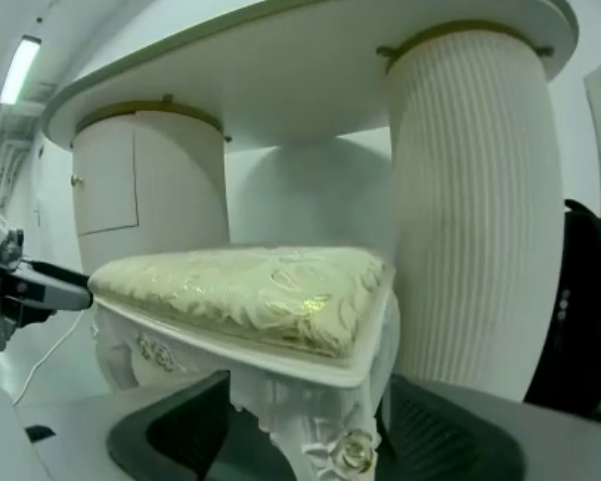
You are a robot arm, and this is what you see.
Q1. Checking: how far is the ribbed column at [467, 192] from my camera right now? No need to be exact. Say it as you would aloud.
A1. twenty-three centimetres

Q2. Checking: how far is point [451, 247] from my camera right now? No need to be exact. Say it as you would aloud.
A2. twenty-five centimetres

Q3. Checking: how far is point [312, 130] from my camera right now? No need to be exact. Say it as you would aloud.
A3. sixty-five centimetres

Q4. Checking: how far is point [504, 263] from my camera right now? No need to be exact. Say it as you would aloud.
A4. twenty centimetres

Q5. Checking: how far is point [417, 98] from my camera right now? No need to be exact. Say it as you would aloud.
A5. twenty-seven centimetres

